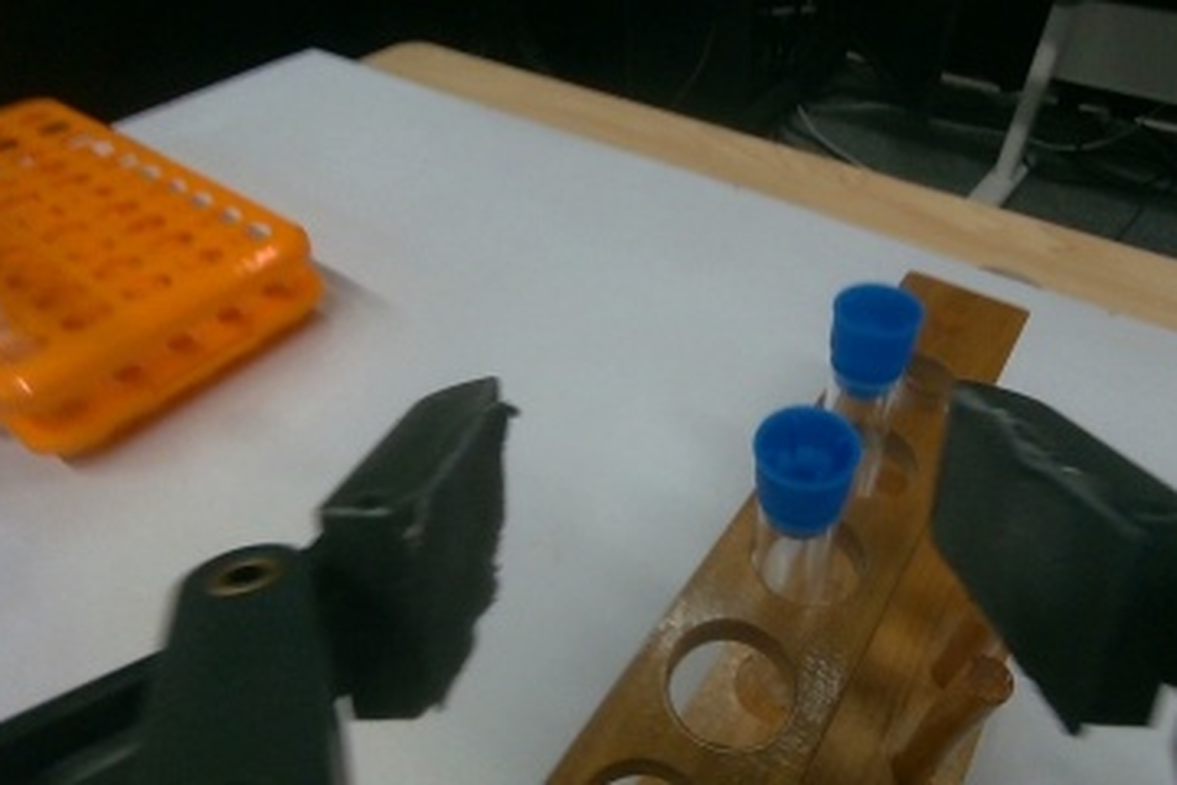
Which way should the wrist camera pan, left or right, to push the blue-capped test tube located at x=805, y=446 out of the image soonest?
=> left
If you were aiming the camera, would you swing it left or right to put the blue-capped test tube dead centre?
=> right
